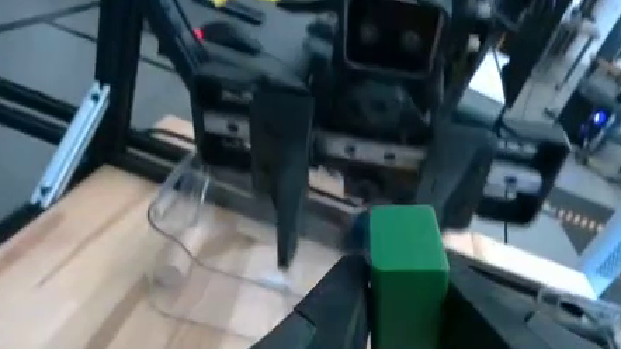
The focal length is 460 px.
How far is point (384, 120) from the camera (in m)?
0.224
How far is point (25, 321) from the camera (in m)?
0.379
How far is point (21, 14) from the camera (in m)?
2.541
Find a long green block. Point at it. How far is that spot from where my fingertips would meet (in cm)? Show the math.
Where the fingertips would meet: at (401, 272), depth: about 10.9 cm
Long green block: at (410, 268), depth: about 8.5 cm
Forward = object depth - fingertip depth = 8.5 - 10.9 = -2.4 cm
Right of the fingertips: about -0.1 cm
Down from the fingertips: about -0.5 cm
Straight-line distance = sqrt(forward^2 + right^2 + down^2) = sqrt((-2.4)^2 + (-0.1)^2 + (-0.5)^2) = 2.5 cm
